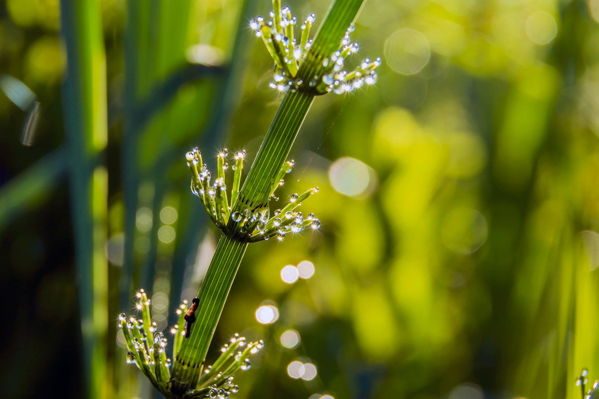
Input: Range to the stem segment at (207, 313)? I need it in meters. Leave out the unit.
Output: 0.111
Input: The small dark insect at (190, 316) is how far from the camera? I need it in meters. Leave out the unit.
Output: 0.110
